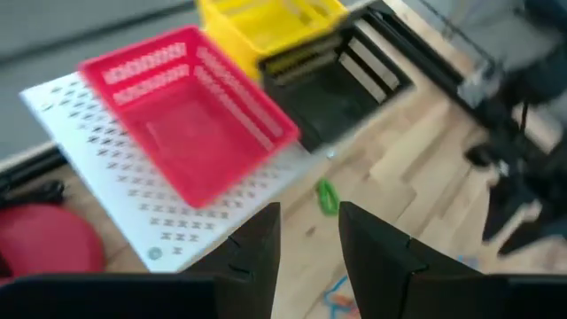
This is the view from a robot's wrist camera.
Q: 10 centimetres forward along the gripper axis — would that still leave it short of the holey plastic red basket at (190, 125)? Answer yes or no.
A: yes
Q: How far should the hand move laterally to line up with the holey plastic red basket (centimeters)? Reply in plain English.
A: Best guess: 10.7 centimetres left.
